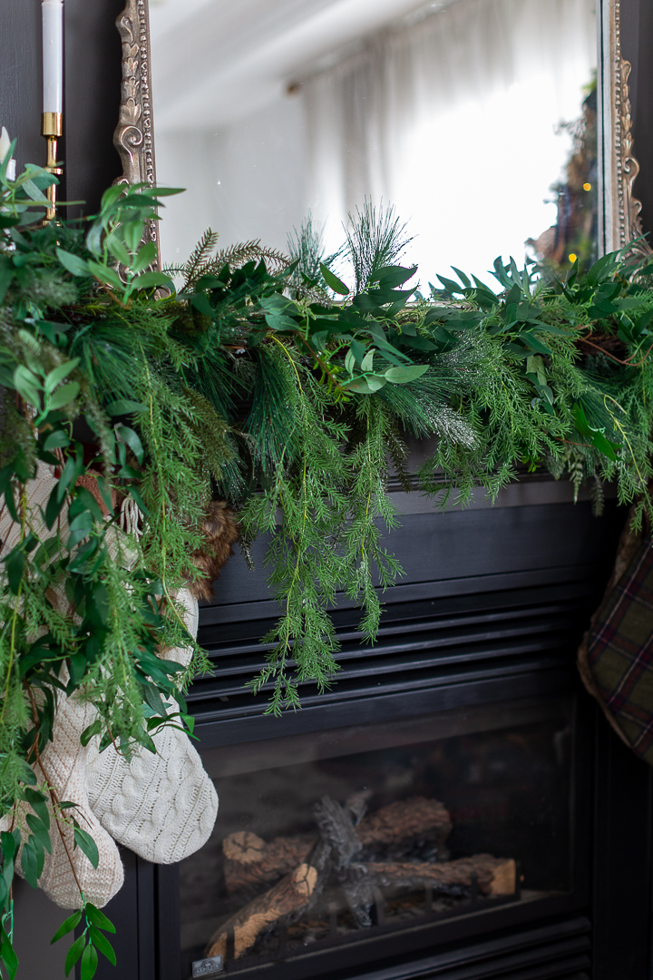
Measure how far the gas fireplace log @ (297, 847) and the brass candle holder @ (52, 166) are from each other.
The distance is about 96 centimeters.

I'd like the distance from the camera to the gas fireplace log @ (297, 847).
Its depth is about 134 centimeters.

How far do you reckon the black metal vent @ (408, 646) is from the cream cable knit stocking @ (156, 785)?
I'd say 40 centimeters.

